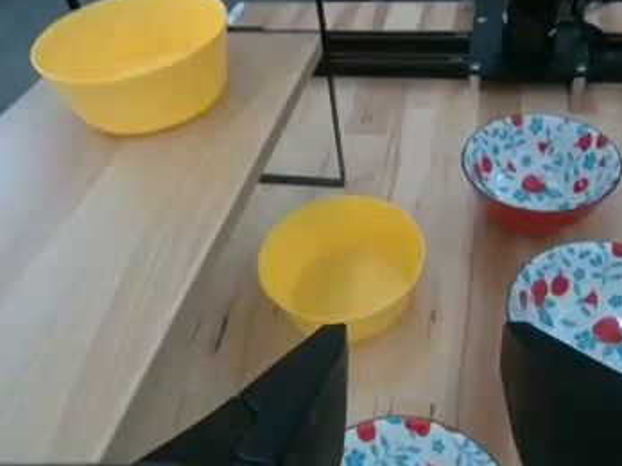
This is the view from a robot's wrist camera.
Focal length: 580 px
Question: In normalised coordinates running from -1 at the right edge to +1 at the left edge, is the floral bowl near (542,163)'s horizontal coordinate negative or positive?
Answer: negative

Question: Which side should I shove the floral bowl near (542,163) from, left or right, so it slides out of the frame across the more distant side edge?
Answer: right

